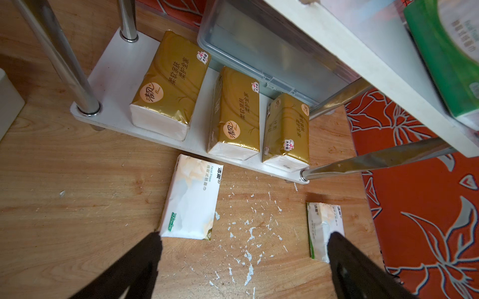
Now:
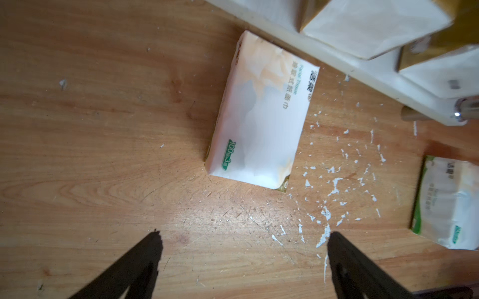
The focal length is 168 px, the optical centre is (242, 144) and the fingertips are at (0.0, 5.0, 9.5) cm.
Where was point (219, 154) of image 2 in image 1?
[166, 222]
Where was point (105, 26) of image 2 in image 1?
[96, 156]
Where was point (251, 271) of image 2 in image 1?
out of view
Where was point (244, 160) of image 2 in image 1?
[182, 223]
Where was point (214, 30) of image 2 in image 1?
[164, 150]
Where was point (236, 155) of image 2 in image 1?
[177, 221]
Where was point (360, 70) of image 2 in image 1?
[243, 165]
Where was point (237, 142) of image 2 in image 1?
[177, 213]
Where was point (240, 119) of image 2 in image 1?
[178, 200]
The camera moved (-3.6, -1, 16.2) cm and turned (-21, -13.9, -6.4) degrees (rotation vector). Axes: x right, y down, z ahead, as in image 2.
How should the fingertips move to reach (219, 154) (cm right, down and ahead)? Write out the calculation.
In image 1: (166, 222)
Lens distortion: small
With the camera's turn undone = (166, 222) rotated by (21, 13.9, 6.4) degrees = (212, 147)
Disparity in x = 212 − 219 = -7 px, too small to triangulate
Depth ≈ 15.6 cm
Right of the camera = (x − centre x) × depth / focal length = (219 − 242) × 15.6 / 168 = -2.1 cm
Down from the camera = (y − centre y) × depth / focal length = (154 − 144) × 15.6 / 168 = 0.9 cm
From the fingertips = (right, down, depth) − fingertips = (-2.1, 0.9, 15.6) − (0.0, 5.0, 9.5) = (-2.1, -4.1, 6.1) cm
Between the fingers? no
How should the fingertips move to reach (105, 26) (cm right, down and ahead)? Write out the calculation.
In image 1: (96, 156)
Lens distortion: small, but non-square pixels can throw off triangulation
Depth ≈ 17.1 cm
Right of the camera ≈ -14.0 cm
Down from the camera ≈ -11.3 cm
From the fingertips = (right, down, depth) − fingertips = (-14.0, -11.3, 17.1) − (0.0, 5.0, 9.5) = (-14.0, -16.3, 7.6) cm
Between the fingers? no
